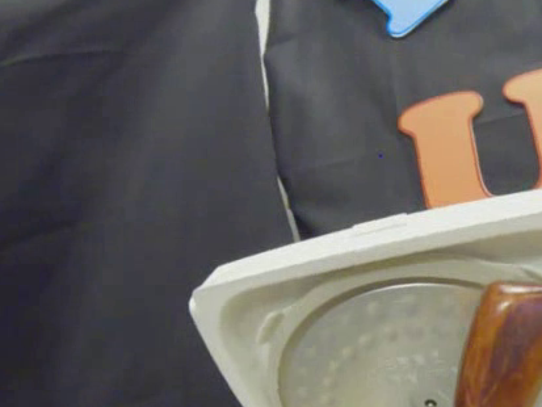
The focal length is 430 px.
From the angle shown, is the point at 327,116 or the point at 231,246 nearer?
the point at 231,246

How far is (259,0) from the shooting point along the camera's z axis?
101.4cm

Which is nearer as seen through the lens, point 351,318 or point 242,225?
point 351,318

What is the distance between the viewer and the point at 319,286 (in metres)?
0.184

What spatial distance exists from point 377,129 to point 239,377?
25.14 inches

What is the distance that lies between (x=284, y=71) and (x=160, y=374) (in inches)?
29.39

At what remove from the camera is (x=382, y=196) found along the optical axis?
0.727 metres

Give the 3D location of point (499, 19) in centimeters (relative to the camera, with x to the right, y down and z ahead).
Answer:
(33.8, -38.8, 59.9)

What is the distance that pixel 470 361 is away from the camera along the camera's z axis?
0.085 metres

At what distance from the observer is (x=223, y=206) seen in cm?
76.5

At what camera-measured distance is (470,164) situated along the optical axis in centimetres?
60.3

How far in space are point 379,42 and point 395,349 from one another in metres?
0.756

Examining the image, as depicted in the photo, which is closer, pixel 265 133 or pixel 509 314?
pixel 509 314

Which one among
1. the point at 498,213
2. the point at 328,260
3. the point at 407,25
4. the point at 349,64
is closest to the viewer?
the point at 498,213

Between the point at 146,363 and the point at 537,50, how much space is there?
95.1 centimetres

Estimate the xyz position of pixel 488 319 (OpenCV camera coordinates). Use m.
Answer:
(0.049, 0.030, 0.083)

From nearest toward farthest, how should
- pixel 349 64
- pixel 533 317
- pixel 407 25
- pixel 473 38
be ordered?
pixel 533 317, pixel 473 38, pixel 407 25, pixel 349 64

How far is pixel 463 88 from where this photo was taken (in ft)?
2.079

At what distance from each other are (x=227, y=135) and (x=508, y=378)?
30.13 inches

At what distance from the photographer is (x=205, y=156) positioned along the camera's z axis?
2.596ft

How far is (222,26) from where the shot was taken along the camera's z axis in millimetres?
878

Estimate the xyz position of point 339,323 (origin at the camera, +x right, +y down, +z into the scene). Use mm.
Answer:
(29, 61, 182)

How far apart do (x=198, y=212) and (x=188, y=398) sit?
1.249 ft
